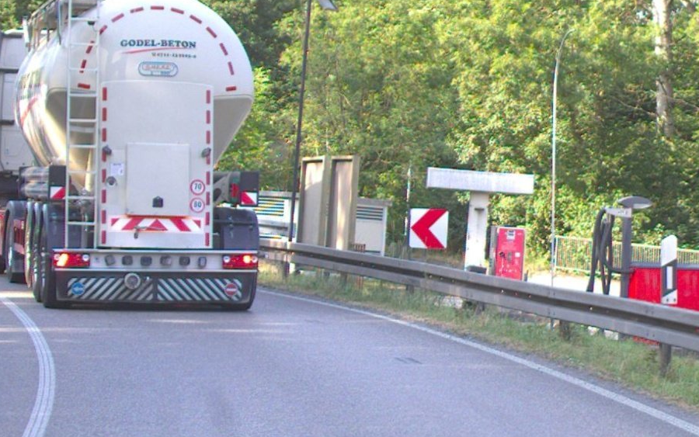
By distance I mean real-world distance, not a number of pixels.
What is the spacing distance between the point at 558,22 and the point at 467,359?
152 feet

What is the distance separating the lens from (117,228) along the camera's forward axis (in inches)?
1222

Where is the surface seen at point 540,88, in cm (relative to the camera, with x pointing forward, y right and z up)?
(6878, 495, 333)

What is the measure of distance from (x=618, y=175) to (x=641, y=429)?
56.0 m

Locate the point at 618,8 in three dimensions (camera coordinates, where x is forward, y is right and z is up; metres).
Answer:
(70.47, 7.15, 5.56)

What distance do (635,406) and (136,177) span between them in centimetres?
1281

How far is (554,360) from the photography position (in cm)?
2385

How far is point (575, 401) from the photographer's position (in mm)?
19283

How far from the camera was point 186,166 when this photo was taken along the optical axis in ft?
101

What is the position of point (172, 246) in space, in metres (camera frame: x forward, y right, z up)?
(30.88, -2.05, -0.32)

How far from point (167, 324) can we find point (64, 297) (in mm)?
2904

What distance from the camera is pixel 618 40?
227ft

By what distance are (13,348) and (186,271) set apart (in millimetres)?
6379

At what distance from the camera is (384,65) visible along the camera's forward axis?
60506 mm

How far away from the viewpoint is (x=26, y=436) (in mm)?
16301

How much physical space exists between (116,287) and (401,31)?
30.8 meters

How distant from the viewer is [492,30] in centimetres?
6914

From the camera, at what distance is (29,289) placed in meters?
35.0
